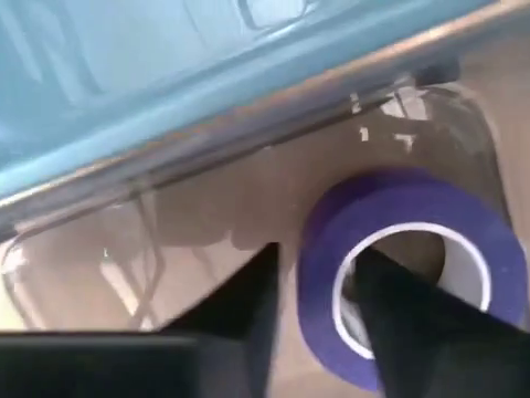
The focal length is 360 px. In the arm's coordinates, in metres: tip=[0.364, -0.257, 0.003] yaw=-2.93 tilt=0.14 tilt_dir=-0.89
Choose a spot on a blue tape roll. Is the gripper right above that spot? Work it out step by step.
Blue tape roll: pixel (390, 202)
Spot straight below the gripper: (322, 258)
Offset right in the picture: about 0.018 m
Offset up in the picture: about 0.020 m
Picture right, in the arm's axes = (cos(yaw), sin(yaw)) = (cos(-2.93), sin(-2.93)) = (-0.978, -0.210)
Picture up, in the arm's axes = (-sin(yaw), cos(yaw)) = (0.210, -0.978)
Move = offset right * picture right + offset up * picture up = 0.018 * (-0.978, -0.210) + 0.020 * (0.210, -0.978) = (-0.013, -0.023) m
Target = tip + move = (0.364, -0.257) + (-0.013, -0.023) = (0.351, -0.280) m
Distance to move = sqrt((-0.013)^2 + (-0.023)^2) = 0.026 m
Lined up (within 0.02 m)? 0.026 >= 0.02, so no
